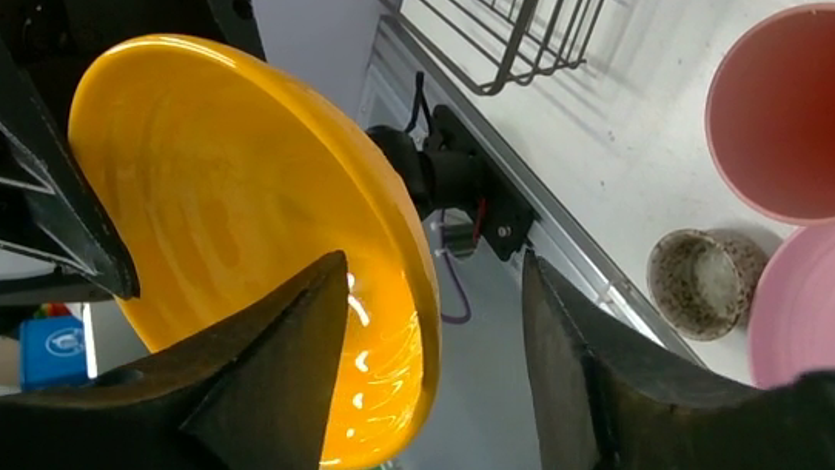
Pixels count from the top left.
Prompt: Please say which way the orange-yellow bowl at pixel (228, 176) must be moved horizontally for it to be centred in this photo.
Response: right

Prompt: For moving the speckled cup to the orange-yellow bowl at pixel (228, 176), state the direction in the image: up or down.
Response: up

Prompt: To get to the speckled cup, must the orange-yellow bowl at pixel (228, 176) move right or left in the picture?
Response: right

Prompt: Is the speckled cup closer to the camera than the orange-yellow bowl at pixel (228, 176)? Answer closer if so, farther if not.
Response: farther

